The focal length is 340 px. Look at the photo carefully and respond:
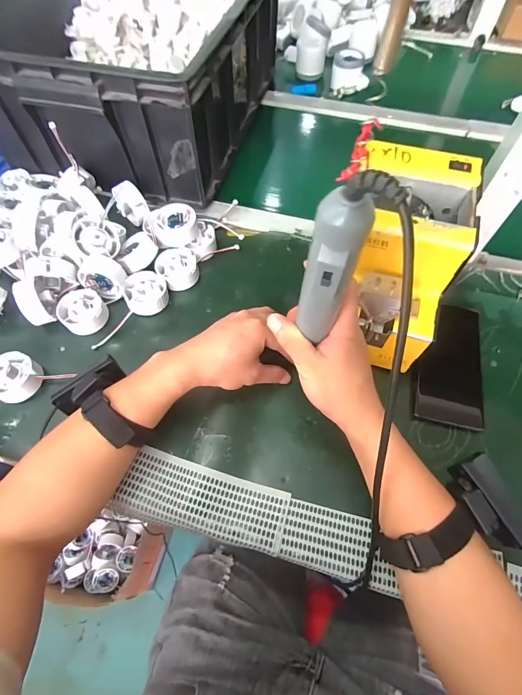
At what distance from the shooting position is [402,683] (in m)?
0.374

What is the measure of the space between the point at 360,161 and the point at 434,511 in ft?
0.806

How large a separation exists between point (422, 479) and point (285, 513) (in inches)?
5.16

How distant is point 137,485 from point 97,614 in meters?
0.895

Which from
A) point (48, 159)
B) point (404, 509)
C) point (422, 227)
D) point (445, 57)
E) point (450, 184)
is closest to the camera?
point (404, 509)

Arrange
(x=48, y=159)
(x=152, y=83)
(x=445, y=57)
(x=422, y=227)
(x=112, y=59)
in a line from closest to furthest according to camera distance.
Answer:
(x=422, y=227) < (x=152, y=83) < (x=48, y=159) < (x=112, y=59) < (x=445, y=57)

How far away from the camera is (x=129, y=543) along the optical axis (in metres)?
0.782

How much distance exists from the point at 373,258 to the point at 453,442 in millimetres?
212

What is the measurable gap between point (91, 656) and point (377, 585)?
102.3 centimetres

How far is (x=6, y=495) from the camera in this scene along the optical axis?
281mm

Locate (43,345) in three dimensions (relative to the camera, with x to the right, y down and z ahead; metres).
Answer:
(-0.276, 0.002, 0.428)

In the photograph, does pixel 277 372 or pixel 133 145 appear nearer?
pixel 277 372

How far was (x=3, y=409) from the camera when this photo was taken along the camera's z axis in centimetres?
37.4

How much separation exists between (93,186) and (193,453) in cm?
44.6

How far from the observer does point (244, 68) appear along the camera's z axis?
598 millimetres

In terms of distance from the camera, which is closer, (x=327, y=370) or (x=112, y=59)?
(x=327, y=370)

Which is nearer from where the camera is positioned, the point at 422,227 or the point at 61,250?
the point at 422,227

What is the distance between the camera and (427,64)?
0.883 metres

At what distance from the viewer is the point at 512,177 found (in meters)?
0.372

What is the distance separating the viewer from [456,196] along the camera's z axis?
0.353 metres

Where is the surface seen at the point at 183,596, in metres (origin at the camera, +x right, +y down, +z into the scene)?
(-0.109, 0.354, 0.442)

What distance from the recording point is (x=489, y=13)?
0.784 metres

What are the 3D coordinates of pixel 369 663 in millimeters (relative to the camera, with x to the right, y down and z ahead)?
(139, 407, 395)
